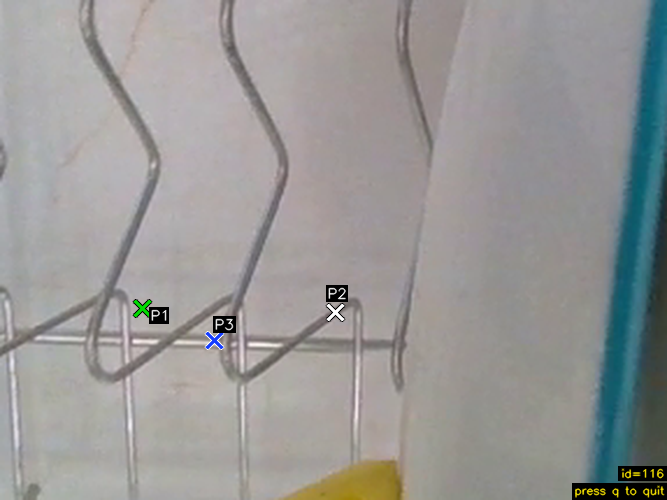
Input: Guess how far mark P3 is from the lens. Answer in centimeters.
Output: Roughly 27.1 centimetres
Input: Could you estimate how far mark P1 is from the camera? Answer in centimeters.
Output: Roughly 26.9 centimetres
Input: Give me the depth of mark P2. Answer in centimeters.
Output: Roughly 26.4 centimetres
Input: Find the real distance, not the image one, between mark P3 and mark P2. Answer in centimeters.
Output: Roughly 3.6 centimetres
